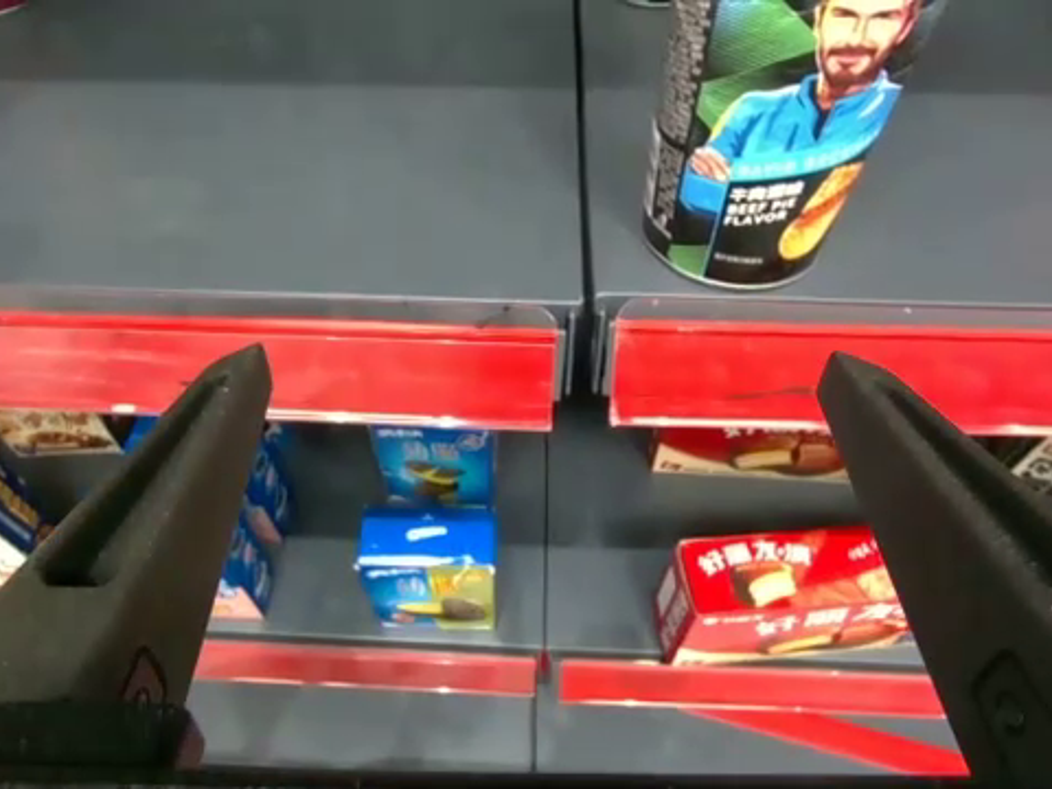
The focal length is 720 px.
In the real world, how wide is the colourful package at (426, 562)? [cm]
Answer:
9.9
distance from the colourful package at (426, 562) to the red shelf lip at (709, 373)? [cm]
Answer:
29.9
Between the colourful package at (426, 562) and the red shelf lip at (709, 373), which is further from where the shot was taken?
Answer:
colourful package
